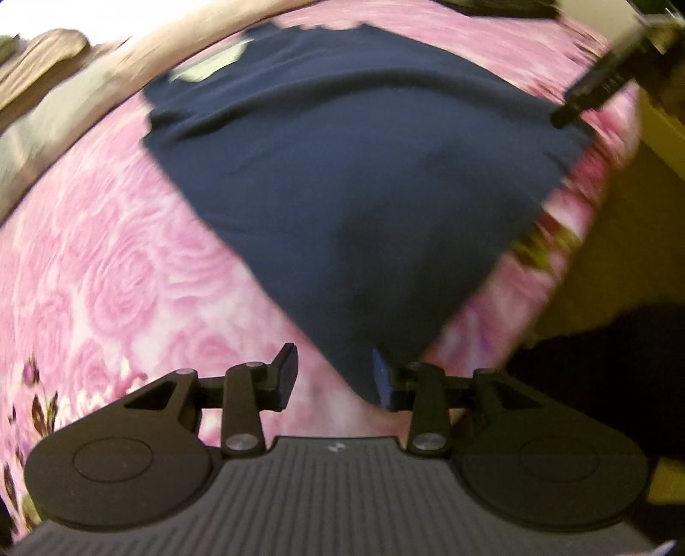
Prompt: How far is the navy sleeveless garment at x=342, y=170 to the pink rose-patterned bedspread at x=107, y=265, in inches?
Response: 10.9 in.

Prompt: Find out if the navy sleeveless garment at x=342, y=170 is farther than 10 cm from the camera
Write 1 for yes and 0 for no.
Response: 1

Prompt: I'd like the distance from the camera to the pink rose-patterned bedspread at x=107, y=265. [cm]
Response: 29.0 cm.

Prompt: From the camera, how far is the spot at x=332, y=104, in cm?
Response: 33.9 cm.

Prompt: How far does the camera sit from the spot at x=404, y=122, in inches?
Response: 12.2 in.

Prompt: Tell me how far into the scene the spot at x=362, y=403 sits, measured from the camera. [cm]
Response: 20.1 cm.

